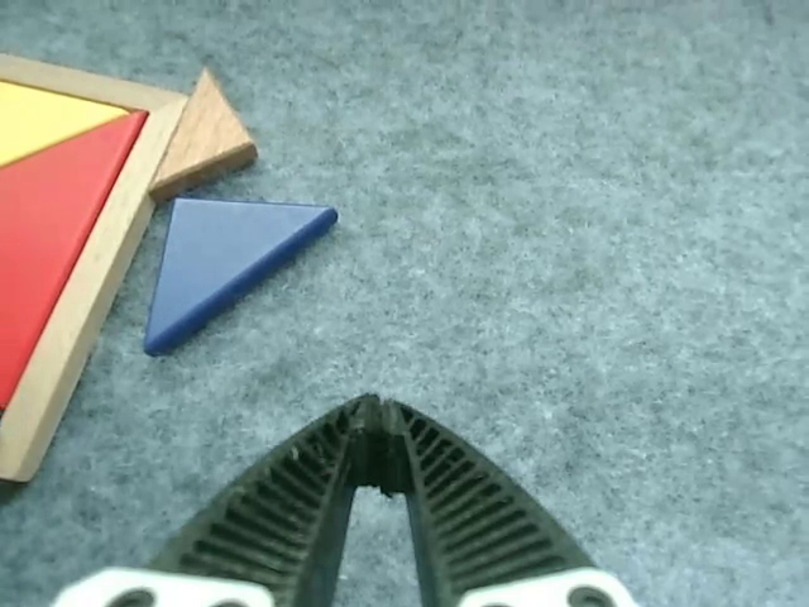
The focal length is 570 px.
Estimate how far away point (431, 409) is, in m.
0.157
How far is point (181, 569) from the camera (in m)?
0.078
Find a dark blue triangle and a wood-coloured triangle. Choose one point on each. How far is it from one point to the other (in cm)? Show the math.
Dark blue triangle: pixel (223, 258), depth ≈ 16.0 cm
Wood-coloured triangle: pixel (201, 133), depth ≈ 17.5 cm
Offset across the image ≈ 4.1 cm
Depth offset = 17.5 - 16.0 = 1.5 cm
Straight-line distance = sqrt(offset across the image^2 + depth offset^2) = sqrt(4.1^2 + 1.5^2) = 4.4 cm
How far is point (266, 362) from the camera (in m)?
0.159
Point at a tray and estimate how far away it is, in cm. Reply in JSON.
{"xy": [77, 318], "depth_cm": 15.3}
